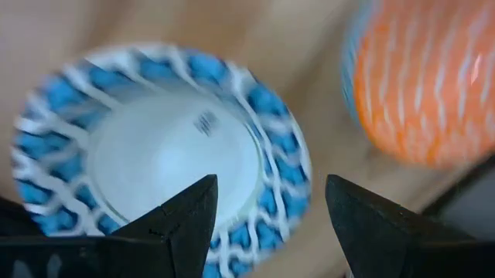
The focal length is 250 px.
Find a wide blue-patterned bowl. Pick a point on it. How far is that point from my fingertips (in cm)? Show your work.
Where the fingertips would meet: at (272, 185), depth ~ 11.0 cm
Wide blue-patterned bowl: at (151, 116), depth ~ 18.0 cm
Ahead = object depth - fingertip depth = 18.0 - 11.0 = 7.0 cm
Right of the fingertips ~ -8.0 cm
Down from the fingertips ~ -3.7 cm
Straight-line distance = sqrt(ahead**2 + right**2 + down**2) = sqrt(7.0**2 + (-8.0)**2 + (-3.7)**2) = 11.3 cm
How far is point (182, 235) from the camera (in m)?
0.07
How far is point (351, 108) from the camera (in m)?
0.14
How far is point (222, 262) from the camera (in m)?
0.20
